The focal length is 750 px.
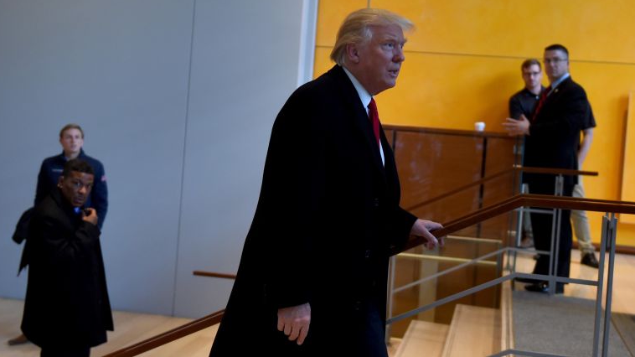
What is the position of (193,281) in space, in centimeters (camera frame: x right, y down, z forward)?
(-104, 87, 628)

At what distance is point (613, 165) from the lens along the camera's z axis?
17.0ft

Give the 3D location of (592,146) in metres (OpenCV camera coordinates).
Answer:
(1.90, -0.22, 5.22)

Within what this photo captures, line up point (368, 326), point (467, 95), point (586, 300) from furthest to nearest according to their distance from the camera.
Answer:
point (467, 95) > point (586, 300) > point (368, 326)

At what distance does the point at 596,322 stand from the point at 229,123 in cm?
419

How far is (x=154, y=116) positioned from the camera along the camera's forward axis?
20.6ft

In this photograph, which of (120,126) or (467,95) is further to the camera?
(120,126)

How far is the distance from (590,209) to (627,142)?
321cm

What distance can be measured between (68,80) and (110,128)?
57cm

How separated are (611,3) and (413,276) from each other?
2.30m

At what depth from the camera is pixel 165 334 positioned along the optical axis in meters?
2.60

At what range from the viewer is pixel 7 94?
6514mm

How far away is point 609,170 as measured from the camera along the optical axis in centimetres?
519

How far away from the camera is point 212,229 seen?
6.20m

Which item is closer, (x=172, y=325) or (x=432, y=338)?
(x=432, y=338)

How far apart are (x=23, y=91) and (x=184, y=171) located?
162 cm

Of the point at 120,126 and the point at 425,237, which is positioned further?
the point at 120,126

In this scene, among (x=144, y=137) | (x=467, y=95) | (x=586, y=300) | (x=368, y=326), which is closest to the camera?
(x=368, y=326)

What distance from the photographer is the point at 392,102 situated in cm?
534

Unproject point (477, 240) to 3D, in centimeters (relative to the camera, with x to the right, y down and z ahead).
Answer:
(98, 38, 462)

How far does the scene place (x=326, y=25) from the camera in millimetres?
5848

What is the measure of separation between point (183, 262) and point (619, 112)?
3565mm

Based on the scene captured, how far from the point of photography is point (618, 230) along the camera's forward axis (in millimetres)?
4881
